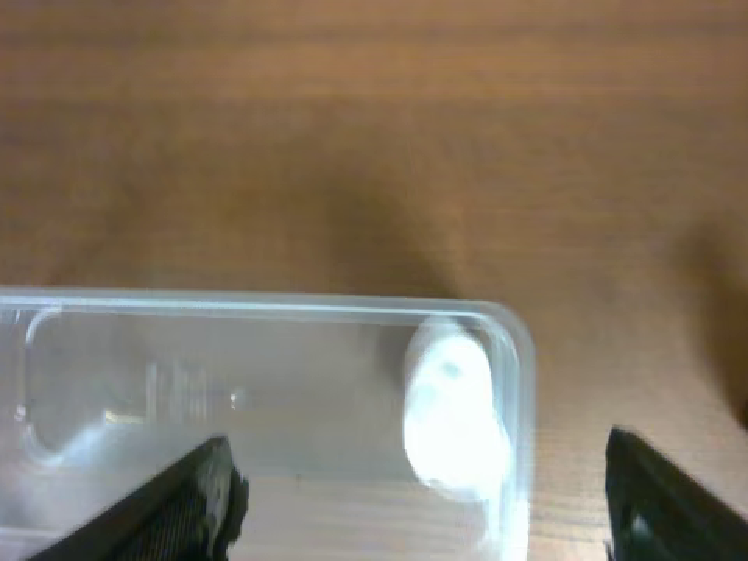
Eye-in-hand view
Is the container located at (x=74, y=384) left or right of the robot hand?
left

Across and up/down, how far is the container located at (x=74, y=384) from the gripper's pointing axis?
214 mm left; 126 mm down

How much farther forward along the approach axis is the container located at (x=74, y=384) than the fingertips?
roughly 195 mm

